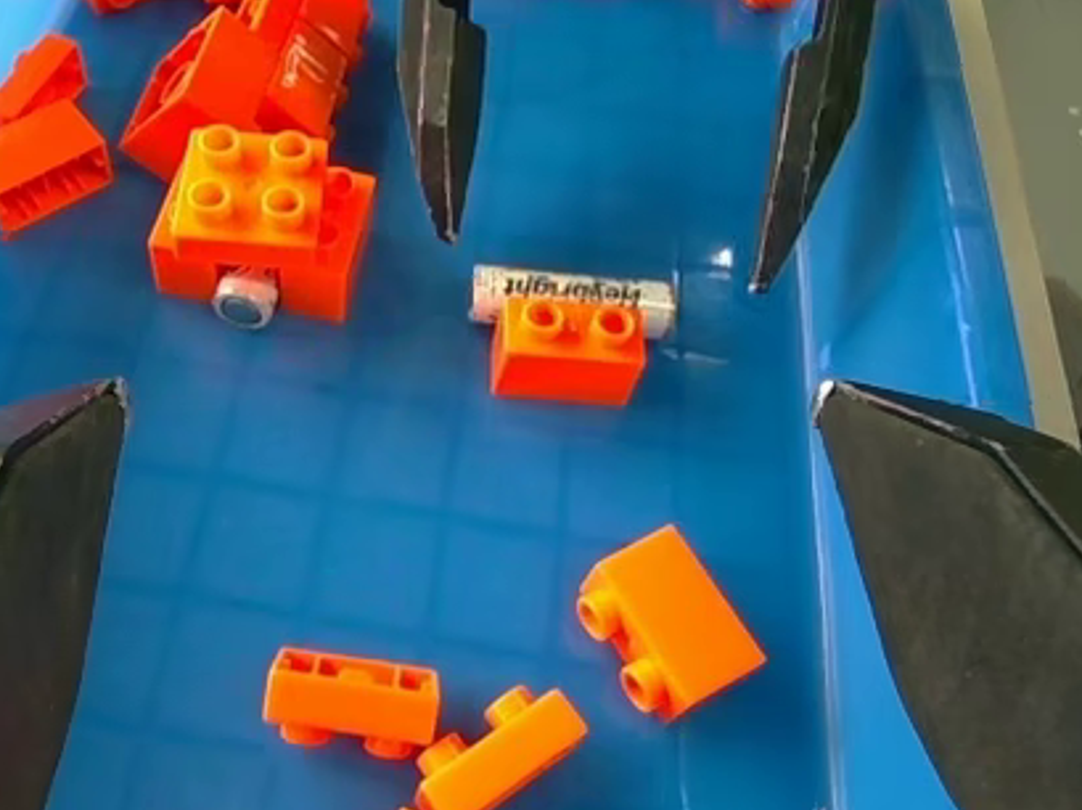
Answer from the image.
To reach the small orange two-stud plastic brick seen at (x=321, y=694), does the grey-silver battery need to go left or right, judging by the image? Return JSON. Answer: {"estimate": "left"}
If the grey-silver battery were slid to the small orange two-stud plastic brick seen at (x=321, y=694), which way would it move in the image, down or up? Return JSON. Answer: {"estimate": "down"}
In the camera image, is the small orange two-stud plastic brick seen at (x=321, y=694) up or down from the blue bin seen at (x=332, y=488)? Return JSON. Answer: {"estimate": "down"}
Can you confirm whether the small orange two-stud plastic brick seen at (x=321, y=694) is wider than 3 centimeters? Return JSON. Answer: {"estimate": false}
